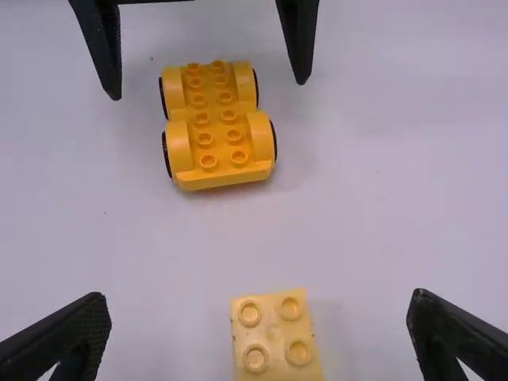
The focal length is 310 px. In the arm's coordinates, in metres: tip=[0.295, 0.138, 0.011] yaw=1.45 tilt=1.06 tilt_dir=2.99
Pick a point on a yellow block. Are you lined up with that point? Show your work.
Yellow block: pixel (274, 348)
Where the gripper would land if lowered straight down: (253, 329)
Gap right in the picture ≈ 0.008 m
Gap up in the picture ≈ -0.007 m
Picture right, in the arm's axes = (cos(yaw), sin(yaw)) = (cos(1.45), sin(1.45)) = (0.121, 0.993)
Picture up, in the arm's axes = (-sin(yaw), cos(yaw)) = (-0.993, 0.121)
Move = gap right · picture right + gap up · picture up = 0.008 · (0.121, 0.993) + (-0.007) · (-0.993, 0.121) = (0.008, 0.007) m
Target = tip + move = (0.295, 0.138) + (0.008, 0.007) = (0.303, 0.145) m
Length of the move = √(0.008² + 0.007²) = 0.011 m
Lined up (within 0.02 m)? 0.011 < 0.02, so yes
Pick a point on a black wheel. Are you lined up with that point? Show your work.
Black wheel: pixel (164, 146)
Where the gripper would land if lowered straight down: (253, 329)
Gap right in the picture ≈ -0.047 m
Gap up in the picture ≈ 0.089 m
Picture right, in the arm's axes = (cos(yaw), sin(yaw)) = (cos(1.45), sin(1.45)) = (0.121, 0.993)
Picture up, in the arm's axes = (-sin(yaw), cos(yaw)) = (-0.993, 0.121)
Move = gap right · picture right + gap up · picture up = -0.047 · (0.121, 0.993) + 0.089 · (-0.993, 0.121) = (-0.094, -0.036) m
Target = tip + move = (0.295, 0.138) + (-0.094, -0.036) = (0.201, 0.102) m
Length of the move = √((-0.094)² + (-0.036)²) = 0.101 m
Lined up (within 0.02 m)? 0.101 ≥ 0.02, so no
